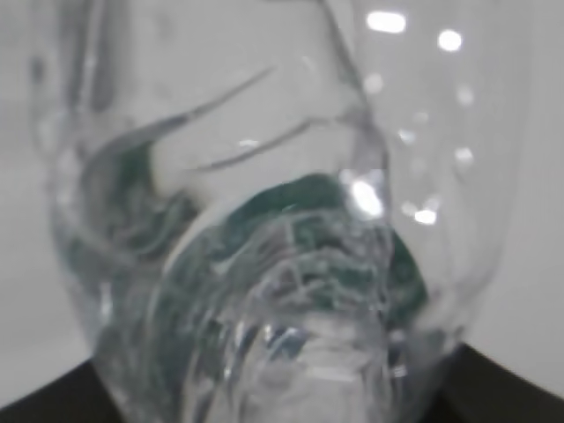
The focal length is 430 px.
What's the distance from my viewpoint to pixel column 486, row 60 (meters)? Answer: Close to 0.42 m.
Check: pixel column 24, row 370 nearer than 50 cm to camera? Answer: yes
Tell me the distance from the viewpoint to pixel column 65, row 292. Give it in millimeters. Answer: It's roughly 251 mm from the lens.
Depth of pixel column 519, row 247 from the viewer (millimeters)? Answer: Roughly 430 mm from the viewpoint.
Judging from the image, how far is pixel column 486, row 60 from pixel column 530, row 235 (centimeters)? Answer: roughly 17 cm
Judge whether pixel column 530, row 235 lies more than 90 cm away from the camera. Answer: no
